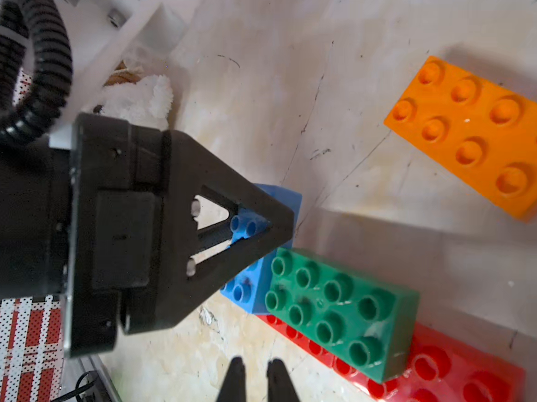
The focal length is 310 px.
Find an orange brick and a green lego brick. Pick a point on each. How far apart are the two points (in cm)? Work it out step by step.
Orange brick: at (518, 150), depth ≈ 10.8 cm
Green lego brick: at (354, 313), depth ≈ 12.7 cm
Offset across the image ≈ 7.8 cm
Depth offset = 12.7 - 10.8 = 1.9 cm
Distance = sqrt(offset across the image^2 + depth offset^2) = sqrt(7.8^2 + 1.9^2) = 8.0 cm
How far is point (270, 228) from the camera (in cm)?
15.5
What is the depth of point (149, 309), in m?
0.11
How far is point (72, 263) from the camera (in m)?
0.09
